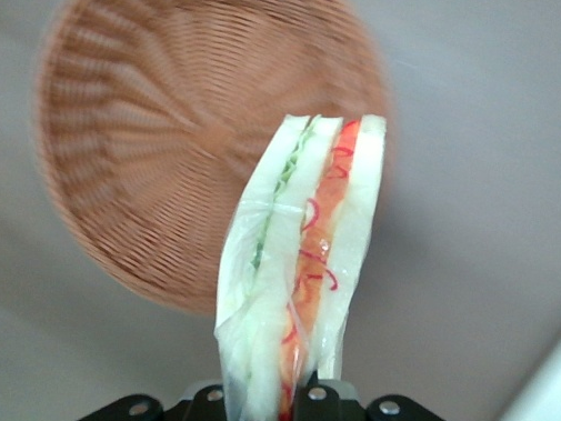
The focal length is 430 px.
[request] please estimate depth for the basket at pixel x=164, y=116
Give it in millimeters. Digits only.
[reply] 393
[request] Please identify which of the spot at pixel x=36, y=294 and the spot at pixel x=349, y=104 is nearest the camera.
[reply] spot at pixel x=349, y=104
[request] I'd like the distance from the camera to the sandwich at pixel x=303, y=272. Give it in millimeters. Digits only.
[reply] 140
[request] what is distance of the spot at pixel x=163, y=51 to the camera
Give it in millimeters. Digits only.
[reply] 381
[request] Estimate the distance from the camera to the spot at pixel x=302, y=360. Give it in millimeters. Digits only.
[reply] 127
